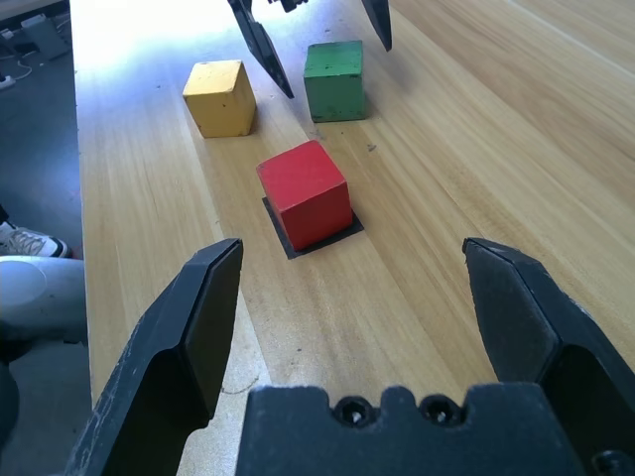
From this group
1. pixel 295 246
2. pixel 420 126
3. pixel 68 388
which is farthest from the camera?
pixel 68 388

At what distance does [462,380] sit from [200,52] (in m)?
0.358

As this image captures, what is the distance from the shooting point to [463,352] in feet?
0.605

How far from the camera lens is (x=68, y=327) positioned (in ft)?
1.431

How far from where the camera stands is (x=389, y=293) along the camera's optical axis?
20.8cm

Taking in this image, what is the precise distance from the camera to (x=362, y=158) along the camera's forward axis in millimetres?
268

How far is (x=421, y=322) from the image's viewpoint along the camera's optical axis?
19.6 centimetres

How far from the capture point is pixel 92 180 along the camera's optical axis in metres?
0.291

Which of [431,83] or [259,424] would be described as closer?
[259,424]

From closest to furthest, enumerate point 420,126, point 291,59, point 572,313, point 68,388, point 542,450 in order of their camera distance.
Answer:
point 542,450 → point 572,313 → point 420,126 → point 291,59 → point 68,388

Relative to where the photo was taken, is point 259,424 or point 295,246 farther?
point 295,246

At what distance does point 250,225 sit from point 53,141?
6.019ft

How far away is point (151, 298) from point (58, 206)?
148.2 centimetres

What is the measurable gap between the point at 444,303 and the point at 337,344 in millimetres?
59

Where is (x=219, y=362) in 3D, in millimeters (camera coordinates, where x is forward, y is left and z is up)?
(101, 23, -33)

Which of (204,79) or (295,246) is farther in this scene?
(204,79)

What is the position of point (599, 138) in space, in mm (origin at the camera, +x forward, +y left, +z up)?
(246, -185, 61)

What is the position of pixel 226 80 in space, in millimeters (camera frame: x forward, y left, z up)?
(274, 58, 107)

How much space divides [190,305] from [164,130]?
0.865ft

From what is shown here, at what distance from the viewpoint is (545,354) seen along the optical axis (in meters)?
0.077

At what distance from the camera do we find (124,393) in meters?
0.069

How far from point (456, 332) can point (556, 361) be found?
12.0cm

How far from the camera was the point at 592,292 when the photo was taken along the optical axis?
0.191m
